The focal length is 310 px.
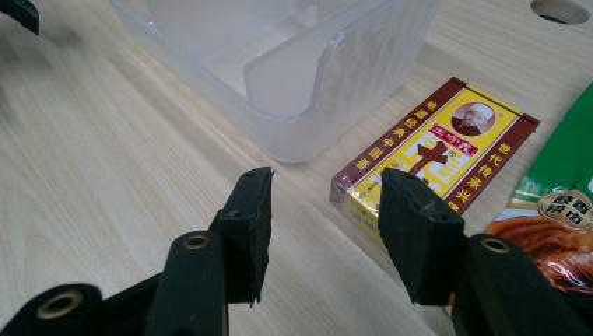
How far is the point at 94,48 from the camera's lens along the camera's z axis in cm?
27.1

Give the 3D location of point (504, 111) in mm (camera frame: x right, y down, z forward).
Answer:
(127, -34, 184)

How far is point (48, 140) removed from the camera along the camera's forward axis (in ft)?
0.690

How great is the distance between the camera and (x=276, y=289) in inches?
5.96

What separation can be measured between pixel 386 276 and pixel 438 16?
25.6 cm

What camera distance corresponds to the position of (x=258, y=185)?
0.286ft

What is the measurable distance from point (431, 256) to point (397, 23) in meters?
0.121

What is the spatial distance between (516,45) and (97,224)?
0.345 meters

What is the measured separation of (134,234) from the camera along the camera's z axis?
169mm

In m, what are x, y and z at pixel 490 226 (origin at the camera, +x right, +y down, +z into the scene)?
(0.106, 0.032, 0.165)

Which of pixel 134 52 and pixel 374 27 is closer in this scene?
pixel 374 27

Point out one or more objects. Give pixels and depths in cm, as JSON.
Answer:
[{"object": "box", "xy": [432, 150], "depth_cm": 17.0}]

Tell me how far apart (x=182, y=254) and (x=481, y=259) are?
2.41 inches

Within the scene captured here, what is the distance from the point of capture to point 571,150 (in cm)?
18.3

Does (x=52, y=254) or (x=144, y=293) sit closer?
(x=144, y=293)

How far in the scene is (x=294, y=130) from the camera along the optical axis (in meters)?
0.152

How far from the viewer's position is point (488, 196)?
0.178m
